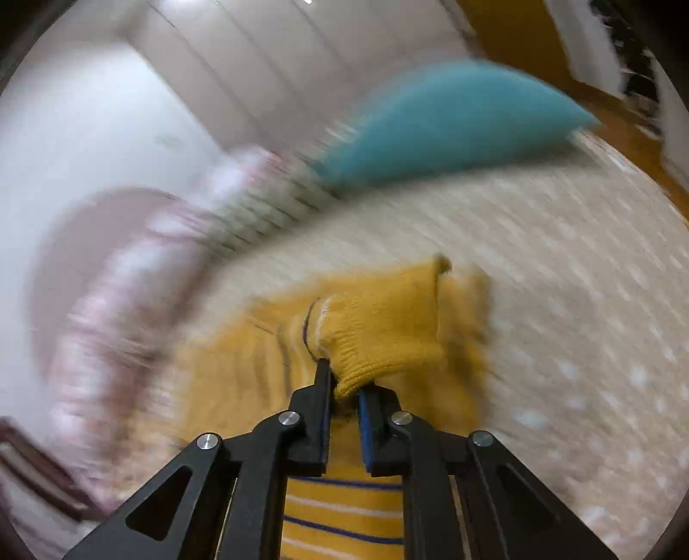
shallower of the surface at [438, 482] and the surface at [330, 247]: the surface at [438, 482]
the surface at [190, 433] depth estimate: 11in
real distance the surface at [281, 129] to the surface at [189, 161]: 31in
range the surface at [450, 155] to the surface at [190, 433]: 20in
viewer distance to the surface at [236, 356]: 13in
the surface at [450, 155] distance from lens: 11in
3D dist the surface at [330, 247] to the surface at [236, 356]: 8in
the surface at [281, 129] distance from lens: 69in
